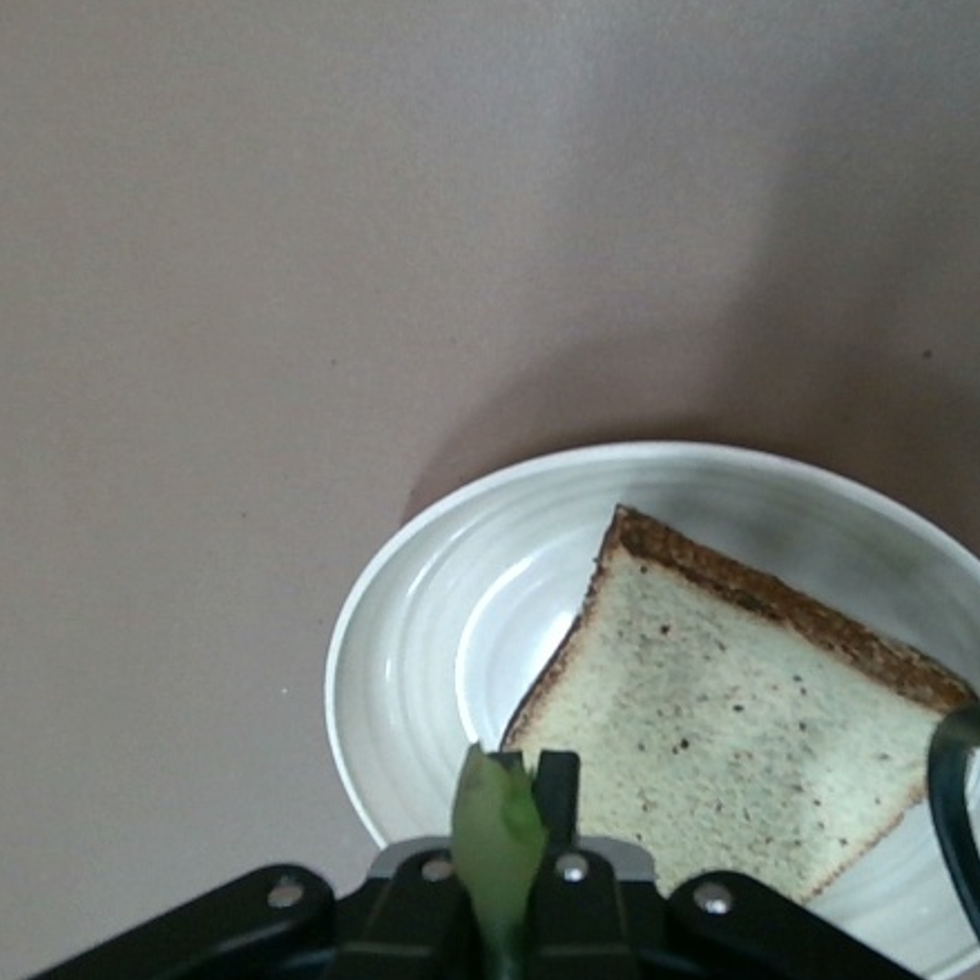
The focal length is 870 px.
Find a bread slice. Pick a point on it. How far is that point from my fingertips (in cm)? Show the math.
Where the fingertips would meet: at (533, 804), depth ~ 16.4 cm
Bread slice: at (751, 731), depth ~ 22.9 cm
Ahead = object depth - fingertip depth = 22.9 - 16.4 = 6.5 cm
Right of the fingertips ~ 5.3 cm
Down from the fingertips ~ 0.4 cm
Straight-line distance = sqrt(ahead**2 + right**2 + down**2) = sqrt(6.5**2 + 5.3**2 + 0.4**2) = 8.4 cm
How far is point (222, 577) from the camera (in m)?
0.265
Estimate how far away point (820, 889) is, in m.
0.250
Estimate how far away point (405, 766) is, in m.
0.266
